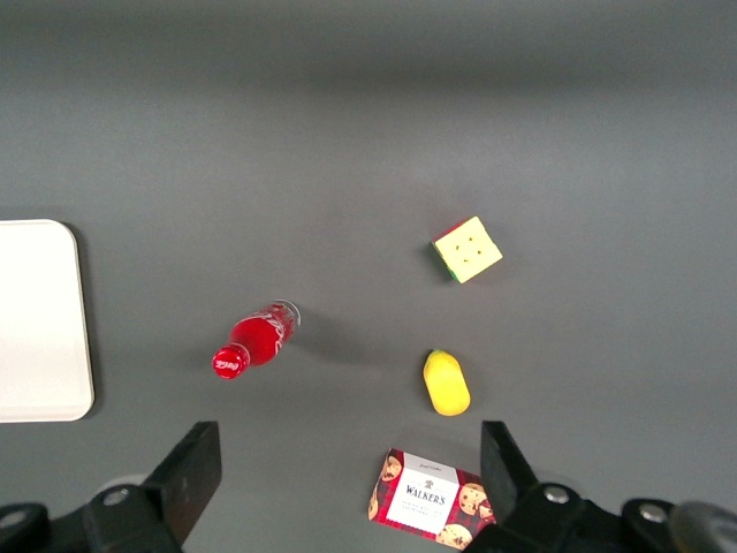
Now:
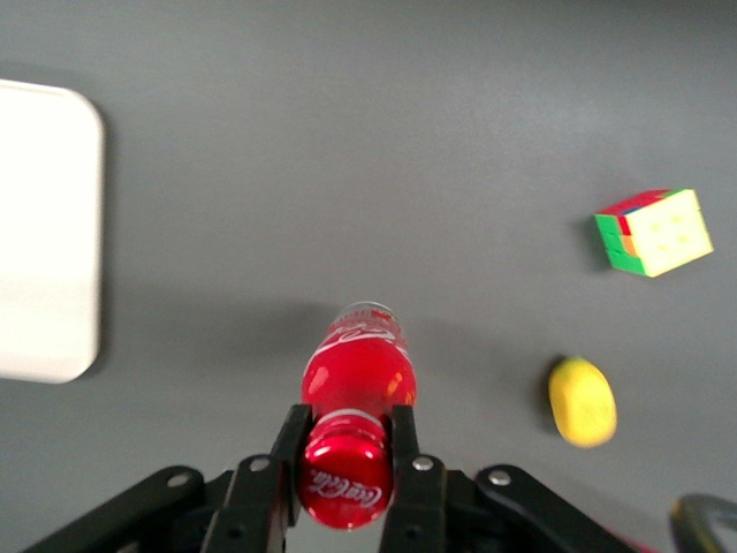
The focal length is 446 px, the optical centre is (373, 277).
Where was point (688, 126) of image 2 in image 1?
[486, 166]
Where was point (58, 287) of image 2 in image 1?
[61, 354]
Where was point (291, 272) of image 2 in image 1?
[220, 318]
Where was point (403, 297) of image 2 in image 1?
[302, 324]
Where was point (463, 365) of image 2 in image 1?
[356, 368]
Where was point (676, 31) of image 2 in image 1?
[461, 103]
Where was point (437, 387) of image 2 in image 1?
[340, 387]
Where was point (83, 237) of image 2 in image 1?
[73, 316]
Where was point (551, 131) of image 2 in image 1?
[385, 188]
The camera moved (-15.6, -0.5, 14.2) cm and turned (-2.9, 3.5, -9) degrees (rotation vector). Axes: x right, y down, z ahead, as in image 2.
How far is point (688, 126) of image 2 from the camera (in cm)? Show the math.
In image 1: (486, 166)
Lens distortion: small
With the camera's turn undone = (486, 166) rotated by (2.9, -3.5, 9) degrees = (476, 161)
Shift in x = 476 − 688 = -212 px
Pixels from centre = 476 − 373 = 103 px
Depth = (focal length × move right − pixels from centre × move ahead) ÷ shift = (446 × (-15.6) − 103 × 14.2) ÷ (-212) = (-6957.6 − 1462.6) ÷ (-212) = -8420.2 ÷ (-212) = 39.7 cm
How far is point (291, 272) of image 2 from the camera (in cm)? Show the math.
In image 1: (220, 318)
Lens distortion: small
With the camera's turn undone = (220, 318) rotated by (2.9, -3.5, 9) degrees = (186, 269)
Shift in x = 186 − 291 = -105 px
Pixels from centre = 186 − 373 = -187 px
Depth = (focal length × move right − pixels from centre × move ahead) ÷ shift = (446 × (-15.6) − (-187) × 14.2) ÷ (-105) = (-6957.6 − (-2655.4)) ÷ (-105) = -4302.2 ÷ (-105) = 41.0 cm
